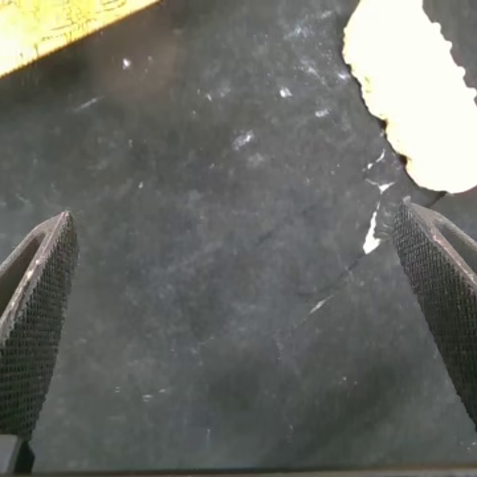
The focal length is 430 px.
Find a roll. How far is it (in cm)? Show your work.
Position in the image: (422, 100)
Edge pixels: (375, 116), (463, 69)
Size in the image = √((463 - 375)² + (116 - 69)²) = 100 px
Physical size ≈ 7.4 cm
Distance from the camera = focal length × physical size / size in the image = 430 × 7.4 / 100 = 31.8 cm
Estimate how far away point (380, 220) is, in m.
0.297
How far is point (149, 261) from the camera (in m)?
0.262
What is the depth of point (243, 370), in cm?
26.8
